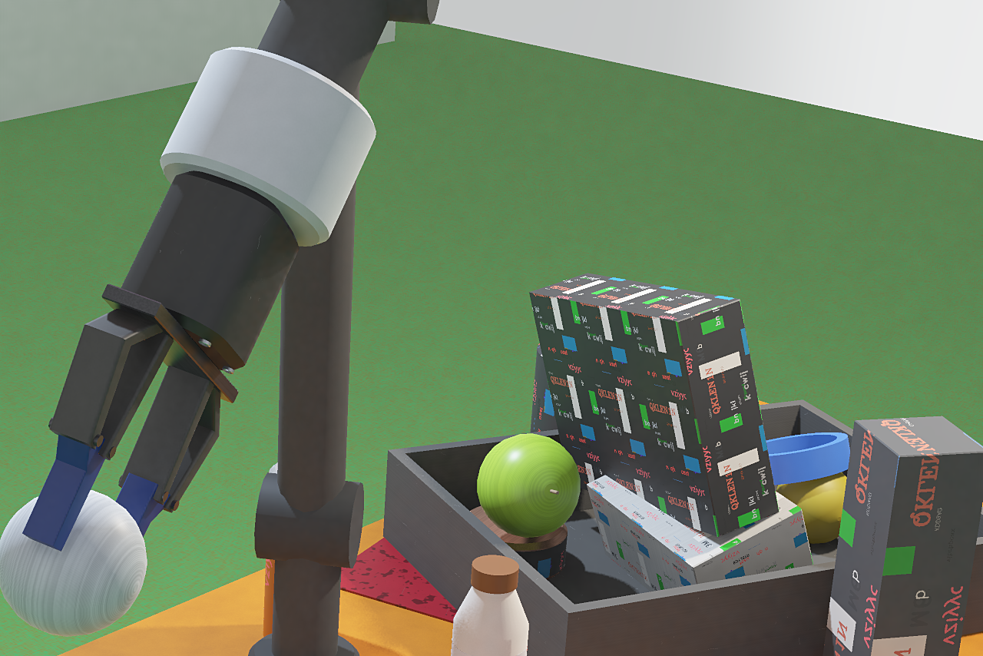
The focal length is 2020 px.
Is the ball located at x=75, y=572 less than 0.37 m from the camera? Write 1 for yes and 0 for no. 0
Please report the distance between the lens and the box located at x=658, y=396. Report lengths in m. 1.48 m.
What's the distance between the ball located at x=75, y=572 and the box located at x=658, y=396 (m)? Looks like 0.78 m.
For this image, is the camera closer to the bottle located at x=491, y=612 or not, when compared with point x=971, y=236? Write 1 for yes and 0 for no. 1
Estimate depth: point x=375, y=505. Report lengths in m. The depth is 3.30 m.
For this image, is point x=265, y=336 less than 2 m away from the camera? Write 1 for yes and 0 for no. 0
